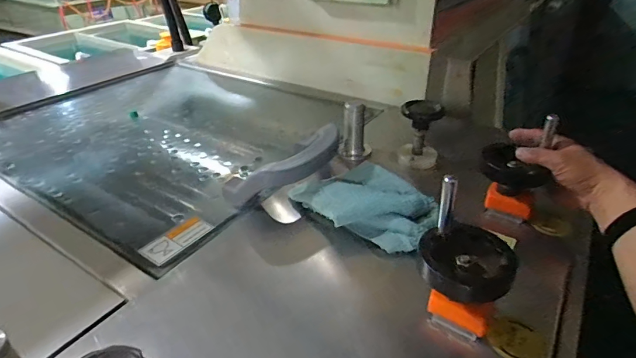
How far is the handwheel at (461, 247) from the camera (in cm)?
41.0
